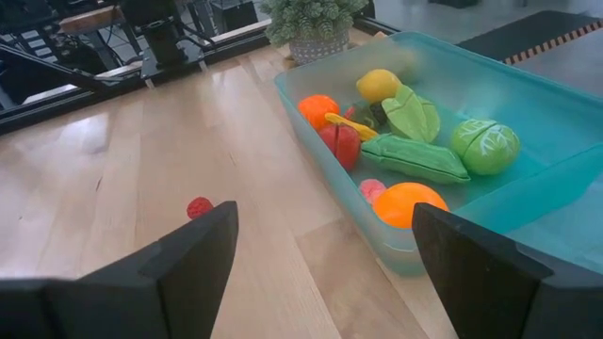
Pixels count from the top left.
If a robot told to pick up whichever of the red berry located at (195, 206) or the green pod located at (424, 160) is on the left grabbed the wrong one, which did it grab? the green pod
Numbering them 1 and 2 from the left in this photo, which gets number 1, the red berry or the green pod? the red berry
